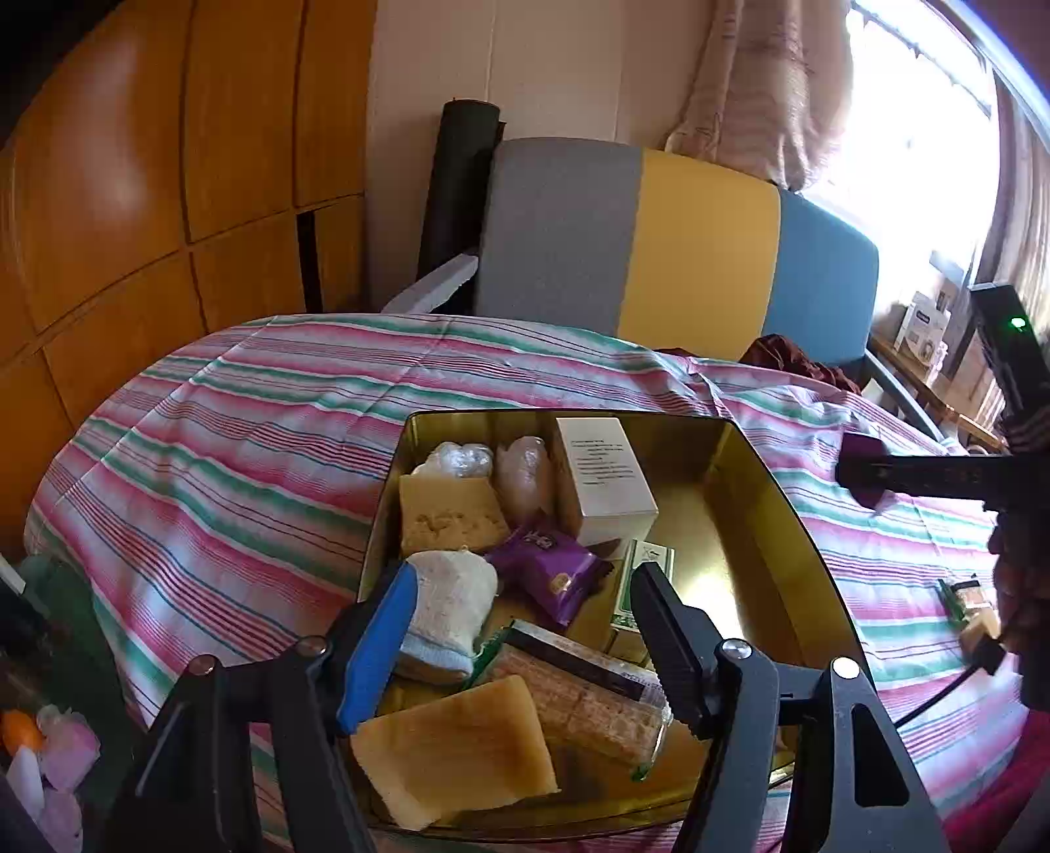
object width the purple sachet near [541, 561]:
5.9 centimeters
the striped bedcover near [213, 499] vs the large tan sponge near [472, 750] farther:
The striped bedcover
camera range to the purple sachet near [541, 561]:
22.7 centimeters
